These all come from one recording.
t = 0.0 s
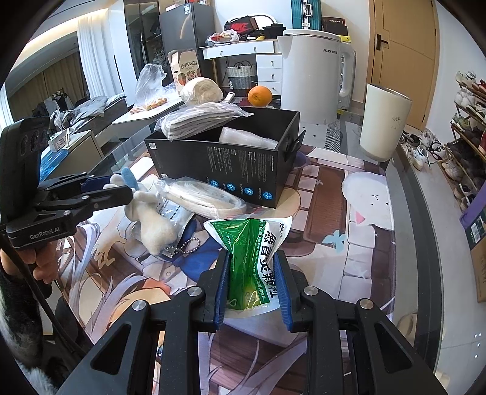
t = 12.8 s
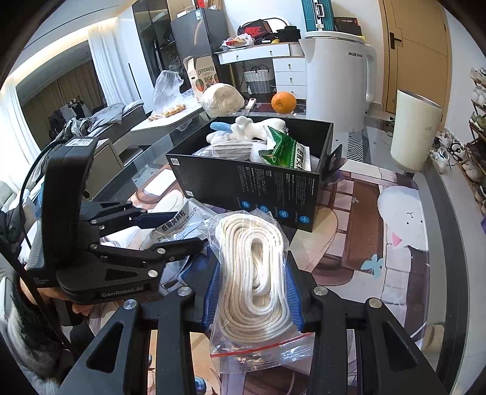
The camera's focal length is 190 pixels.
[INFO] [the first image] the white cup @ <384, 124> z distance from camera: 21.7cm
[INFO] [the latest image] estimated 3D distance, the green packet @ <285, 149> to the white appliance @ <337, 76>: 24.9cm
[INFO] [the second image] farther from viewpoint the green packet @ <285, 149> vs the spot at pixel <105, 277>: the green packet @ <285, 149>
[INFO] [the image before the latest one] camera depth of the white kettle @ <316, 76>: 29.4cm
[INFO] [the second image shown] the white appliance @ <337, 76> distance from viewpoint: 26.2cm
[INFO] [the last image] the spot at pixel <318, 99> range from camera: 32.7cm
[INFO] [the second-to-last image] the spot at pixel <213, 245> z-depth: 18.0cm
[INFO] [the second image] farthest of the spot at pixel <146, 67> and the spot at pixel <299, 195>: the spot at pixel <146, 67>
